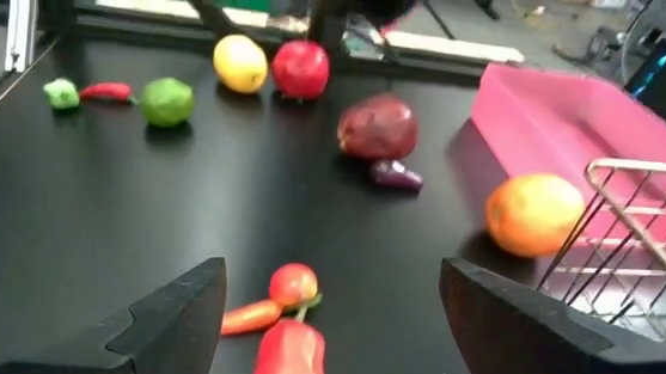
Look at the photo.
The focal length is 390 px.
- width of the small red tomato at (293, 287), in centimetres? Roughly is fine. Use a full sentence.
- From the image, the width of the small red tomato at (293, 287) is estimated at 3 centimetres.
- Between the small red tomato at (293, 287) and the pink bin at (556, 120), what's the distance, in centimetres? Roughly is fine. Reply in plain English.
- Straight-line distance, the small red tomato at (293, 287) to the pink bin at (556, 120): 50 centimetres.
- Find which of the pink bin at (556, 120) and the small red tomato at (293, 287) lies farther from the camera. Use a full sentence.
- Of the pink bin at (556, 120) and the small red tomato at (293, 287), the one farther from the camera is the pink bin.
